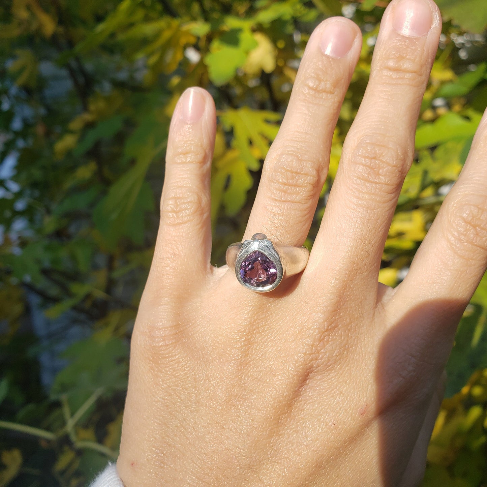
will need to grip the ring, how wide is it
2.2 centimetres

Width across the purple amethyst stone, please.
1.0 centimetres

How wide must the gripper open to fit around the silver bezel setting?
1.2 centimetres

